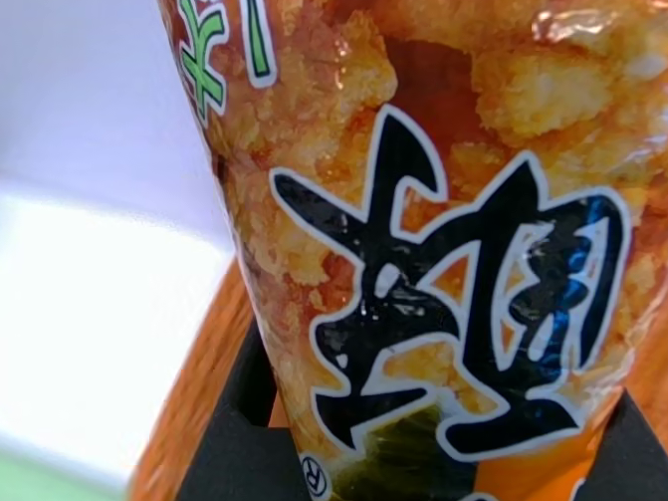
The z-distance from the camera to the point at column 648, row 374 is 328 millimetres.
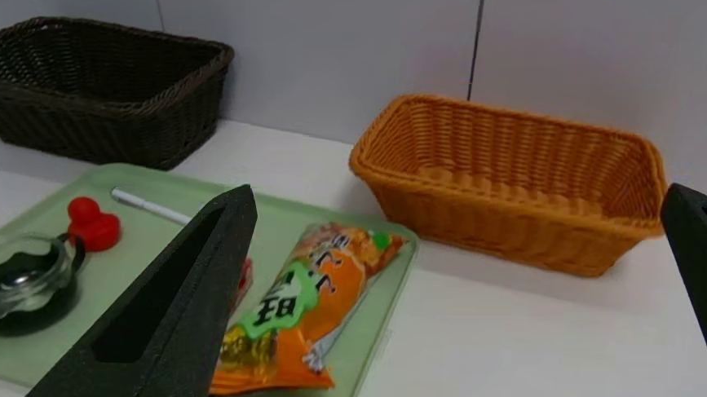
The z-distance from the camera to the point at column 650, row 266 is 497 millimetres.
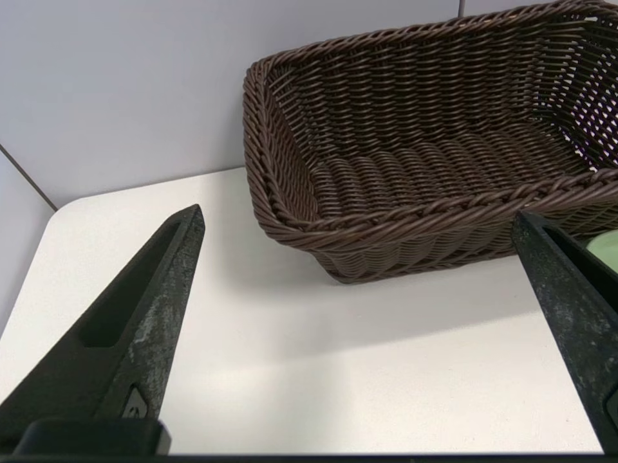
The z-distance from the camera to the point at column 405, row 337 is 275 millimetres.
